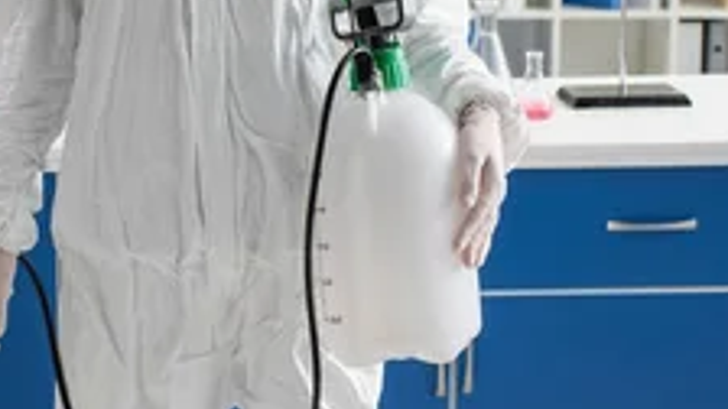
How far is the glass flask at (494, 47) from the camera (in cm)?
249.5
